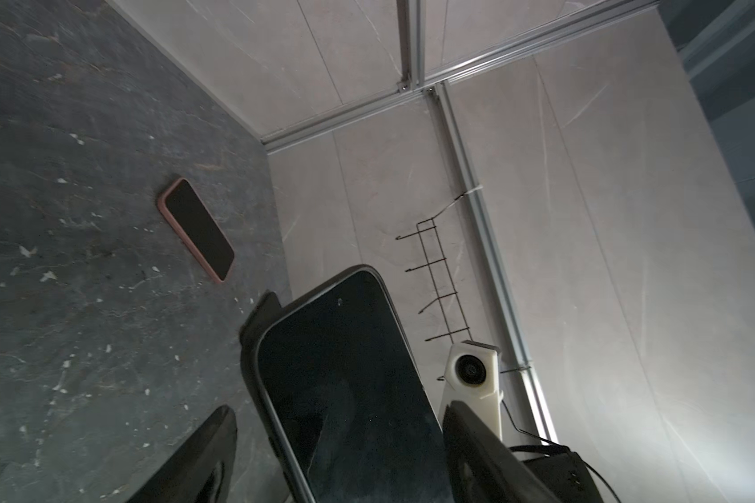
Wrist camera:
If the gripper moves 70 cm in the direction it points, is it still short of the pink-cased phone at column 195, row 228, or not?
No

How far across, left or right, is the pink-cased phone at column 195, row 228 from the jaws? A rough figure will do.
Left: 21 cm

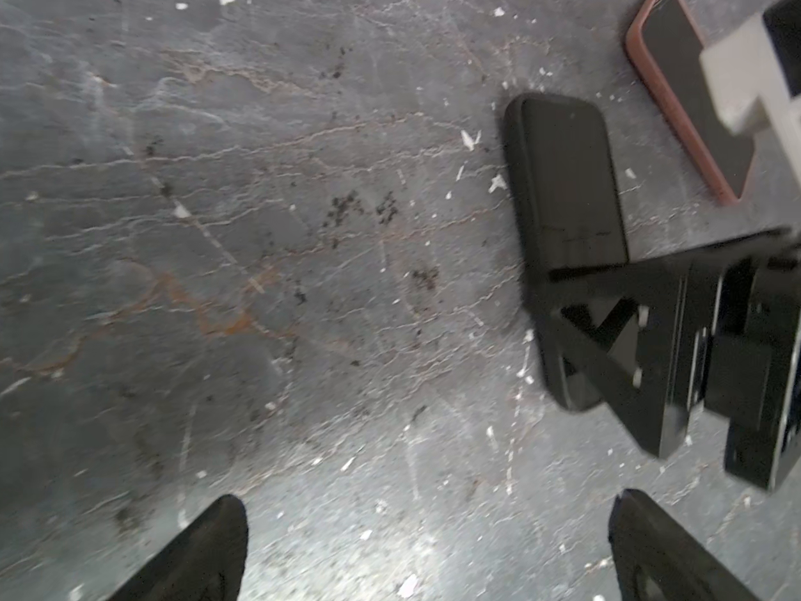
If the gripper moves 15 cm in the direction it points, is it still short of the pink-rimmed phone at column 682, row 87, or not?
Yes

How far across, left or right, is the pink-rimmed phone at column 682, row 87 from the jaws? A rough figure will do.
Right: 18 cm

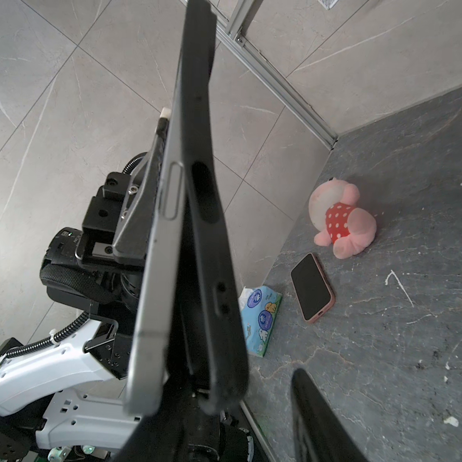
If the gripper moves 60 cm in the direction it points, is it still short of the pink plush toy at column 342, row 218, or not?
No

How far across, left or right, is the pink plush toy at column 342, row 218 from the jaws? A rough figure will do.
Right: 18 cm

